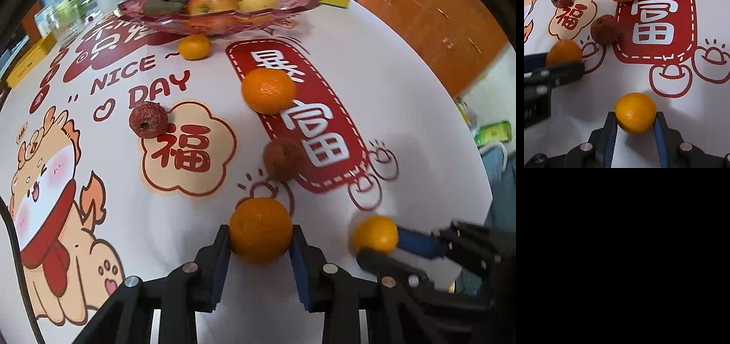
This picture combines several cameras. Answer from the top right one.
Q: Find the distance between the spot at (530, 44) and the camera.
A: around 20.4 centimeters
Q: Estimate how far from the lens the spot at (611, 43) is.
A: around 16.0 centimeters
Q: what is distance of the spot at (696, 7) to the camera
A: around 15.2 centimeters
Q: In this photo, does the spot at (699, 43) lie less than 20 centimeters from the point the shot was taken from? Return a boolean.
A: true
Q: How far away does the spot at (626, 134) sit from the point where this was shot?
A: around 13.5 centimeters
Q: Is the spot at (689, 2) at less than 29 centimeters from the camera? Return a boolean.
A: true
